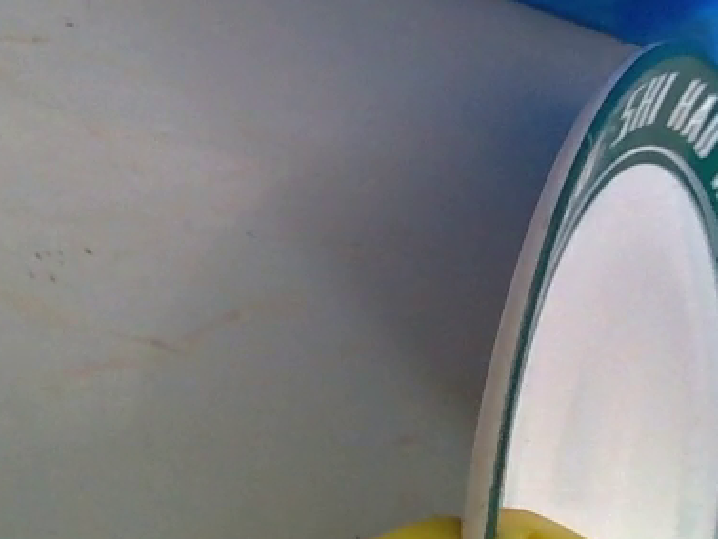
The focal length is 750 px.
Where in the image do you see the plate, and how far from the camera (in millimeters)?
(650, 393), 179 millimeters

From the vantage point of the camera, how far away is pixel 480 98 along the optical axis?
0.159 metres

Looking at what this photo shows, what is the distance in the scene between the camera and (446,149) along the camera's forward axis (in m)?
0.153

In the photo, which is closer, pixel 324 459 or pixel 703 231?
pixel 324 459

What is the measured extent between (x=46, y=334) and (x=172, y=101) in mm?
40

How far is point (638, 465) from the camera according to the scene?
0.176m

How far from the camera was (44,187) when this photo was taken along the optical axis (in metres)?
0.113

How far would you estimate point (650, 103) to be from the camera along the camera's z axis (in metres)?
0.136

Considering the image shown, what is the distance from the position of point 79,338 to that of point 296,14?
6.6 cm

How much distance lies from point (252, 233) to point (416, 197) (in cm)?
3.6

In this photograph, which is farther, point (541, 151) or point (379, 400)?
point (541, 151)

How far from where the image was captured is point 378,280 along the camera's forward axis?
0.142 meters

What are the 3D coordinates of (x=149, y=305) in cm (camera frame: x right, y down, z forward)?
(-3.2, 0.6, 12.0)

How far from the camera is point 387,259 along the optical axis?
144 millimetres

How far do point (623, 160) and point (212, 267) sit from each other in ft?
0.265

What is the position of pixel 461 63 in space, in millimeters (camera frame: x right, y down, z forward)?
(22, -43, 157)

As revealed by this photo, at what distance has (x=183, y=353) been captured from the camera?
0.122 metres

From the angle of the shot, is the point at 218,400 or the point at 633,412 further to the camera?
the point at 633,412
